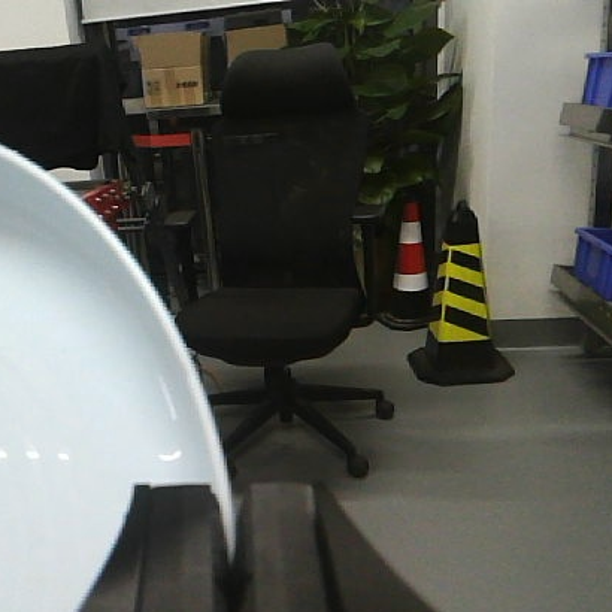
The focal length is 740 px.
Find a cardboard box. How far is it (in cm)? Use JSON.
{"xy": [172, 55], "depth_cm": 313.0}
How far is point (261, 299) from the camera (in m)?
2.167
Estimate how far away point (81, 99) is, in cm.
224.3
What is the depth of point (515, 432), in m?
2.174
